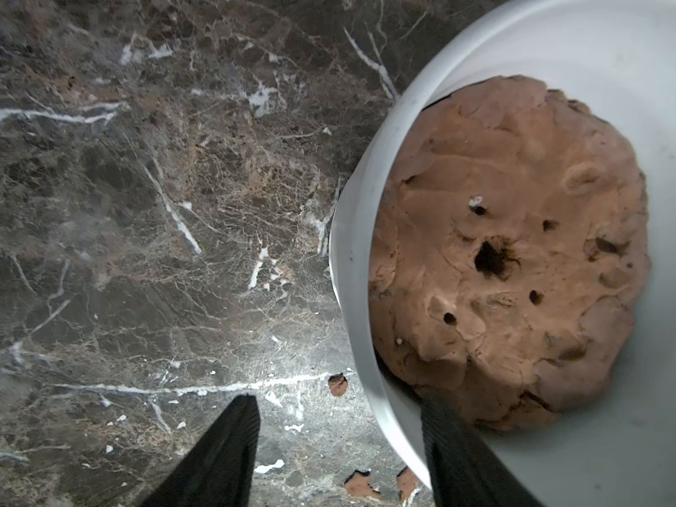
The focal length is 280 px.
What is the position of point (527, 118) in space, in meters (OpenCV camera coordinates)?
(0.089, -0.059, 0.130)

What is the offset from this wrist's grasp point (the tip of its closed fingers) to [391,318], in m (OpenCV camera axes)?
(0.027, -0.017, 0.052)

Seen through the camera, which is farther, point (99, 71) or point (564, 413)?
point (99, 71)

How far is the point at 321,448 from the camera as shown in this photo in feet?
0.951

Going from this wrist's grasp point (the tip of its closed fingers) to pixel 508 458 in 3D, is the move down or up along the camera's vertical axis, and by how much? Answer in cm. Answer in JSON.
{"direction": "down", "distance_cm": 4.8}

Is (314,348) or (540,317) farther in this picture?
(314,348)

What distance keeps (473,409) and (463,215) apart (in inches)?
3.84

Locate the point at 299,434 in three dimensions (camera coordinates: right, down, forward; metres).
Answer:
(-0.038, 0.168, 0.287)

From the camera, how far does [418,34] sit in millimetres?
258

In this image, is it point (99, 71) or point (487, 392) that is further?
point (99, 71)

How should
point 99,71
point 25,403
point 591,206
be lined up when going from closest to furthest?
point 591,206 → point 99,71 → point 25,403

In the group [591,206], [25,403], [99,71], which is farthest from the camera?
[25,403]

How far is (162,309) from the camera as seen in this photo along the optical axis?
0.870ft

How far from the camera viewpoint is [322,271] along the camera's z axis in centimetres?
27.3

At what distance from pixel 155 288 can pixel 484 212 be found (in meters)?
0.274

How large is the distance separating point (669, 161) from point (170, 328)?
352mm

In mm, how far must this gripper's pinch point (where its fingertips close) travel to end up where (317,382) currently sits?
200

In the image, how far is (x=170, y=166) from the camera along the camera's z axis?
0.832 ft

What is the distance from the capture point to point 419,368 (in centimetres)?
15.2

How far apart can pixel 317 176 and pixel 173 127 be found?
13.3cm

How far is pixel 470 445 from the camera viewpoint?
0.070 meters

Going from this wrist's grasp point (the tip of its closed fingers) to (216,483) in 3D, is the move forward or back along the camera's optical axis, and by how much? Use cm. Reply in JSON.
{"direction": "back", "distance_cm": 3.0}

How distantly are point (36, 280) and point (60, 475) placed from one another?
0.573 ft

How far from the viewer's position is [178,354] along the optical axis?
0.887 feet

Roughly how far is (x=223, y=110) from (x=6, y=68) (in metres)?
0.178

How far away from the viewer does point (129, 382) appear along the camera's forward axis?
0.885ft

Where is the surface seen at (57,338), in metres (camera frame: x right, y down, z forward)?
(-0.254, 0.072, 0.261)
